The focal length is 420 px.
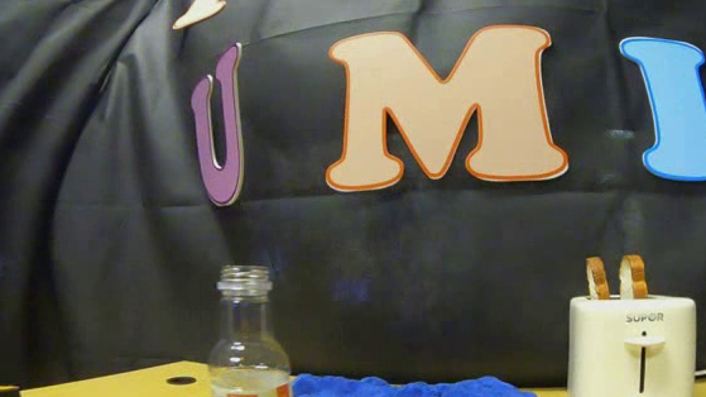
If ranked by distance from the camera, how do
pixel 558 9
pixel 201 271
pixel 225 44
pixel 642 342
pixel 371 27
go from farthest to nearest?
pixel 225 44
pixel 201 271
pixel 371 27
pixel 558 9
pixel 642 342

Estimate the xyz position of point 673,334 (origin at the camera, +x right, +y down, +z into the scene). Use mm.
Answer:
(291, 131, 260)

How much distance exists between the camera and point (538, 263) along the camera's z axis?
540mm

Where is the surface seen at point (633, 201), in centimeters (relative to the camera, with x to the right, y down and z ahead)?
(41.3, -1.4, 49.7)

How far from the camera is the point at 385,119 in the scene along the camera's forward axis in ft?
2.138

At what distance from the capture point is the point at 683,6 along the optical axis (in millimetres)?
514

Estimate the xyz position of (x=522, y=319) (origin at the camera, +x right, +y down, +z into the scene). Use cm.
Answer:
(25.3, 20.4, 53.9)

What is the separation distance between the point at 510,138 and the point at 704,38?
473 mm

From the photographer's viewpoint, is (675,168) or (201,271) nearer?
(675,168)

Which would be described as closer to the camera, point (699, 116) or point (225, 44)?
point (699, 116)

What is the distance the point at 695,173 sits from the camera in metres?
0.455

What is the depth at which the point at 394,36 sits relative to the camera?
0.682m

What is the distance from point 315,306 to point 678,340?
0.561 m

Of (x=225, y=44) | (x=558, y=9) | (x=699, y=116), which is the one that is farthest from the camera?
(x=225, y=44)

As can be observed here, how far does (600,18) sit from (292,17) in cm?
61.6

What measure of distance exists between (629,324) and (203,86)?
0.901m

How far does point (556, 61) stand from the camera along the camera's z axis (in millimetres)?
579

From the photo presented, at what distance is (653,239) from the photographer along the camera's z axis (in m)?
0.472

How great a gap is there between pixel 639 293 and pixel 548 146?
0.298 m

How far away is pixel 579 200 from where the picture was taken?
532mm

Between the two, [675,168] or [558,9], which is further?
[558,9]

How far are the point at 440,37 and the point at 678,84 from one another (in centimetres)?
42.4

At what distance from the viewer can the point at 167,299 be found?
2.687ft
